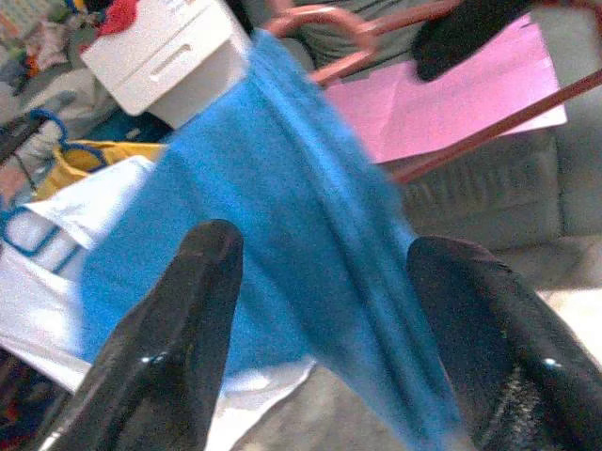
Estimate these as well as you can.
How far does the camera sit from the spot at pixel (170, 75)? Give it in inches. Approx. 39.9 in.
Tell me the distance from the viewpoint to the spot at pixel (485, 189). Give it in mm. Approx. 720 mm.
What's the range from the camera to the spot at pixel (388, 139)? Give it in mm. Approx. 773 mm.
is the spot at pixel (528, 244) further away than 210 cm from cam Nope.
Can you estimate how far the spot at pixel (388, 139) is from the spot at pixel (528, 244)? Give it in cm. Approx. 48.7 cm.
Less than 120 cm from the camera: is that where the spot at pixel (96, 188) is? Yep.
